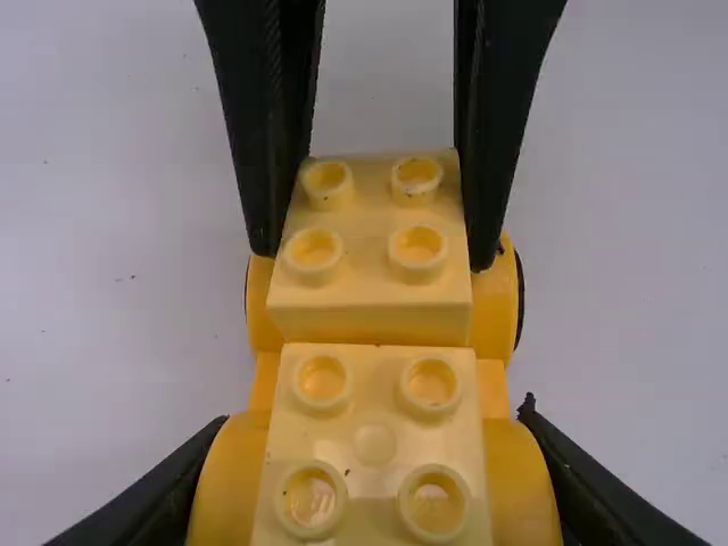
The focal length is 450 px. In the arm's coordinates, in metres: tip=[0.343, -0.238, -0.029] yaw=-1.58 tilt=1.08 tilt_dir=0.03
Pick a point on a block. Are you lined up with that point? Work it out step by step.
Block: at (375, 449)
Going straight down, the gripper lands at: (376, 438)
Gap right in the image ~ 0.002 m
Gap up in the image ~ -0.010 m
Image right, in the arm's axes = (cos(yaw), sin(yaw)) = (cos(-1.58), sin(-1.58)) = (-0.009, -1.000)
Image up, in the arm's axes = (-sin(yaw), cos(yaw)) = (1.000, -0.009)
Move = gap right * image right + gap up * image up = 0.002 * (-0.009, -1.000) + (-0.010) * (1.000, -0.009) = (-0.010, -0.002) m
Goal = tip + move = (0.343, -0.238) + (-0.010, -0.002) = (0.333, -0.240) m
Length of the move = sqrt((-0.010)**2 + (-0.002)**2) = 0.010 m
Lined up (within 0.02 m)? 0.010 < 0.02, so yes
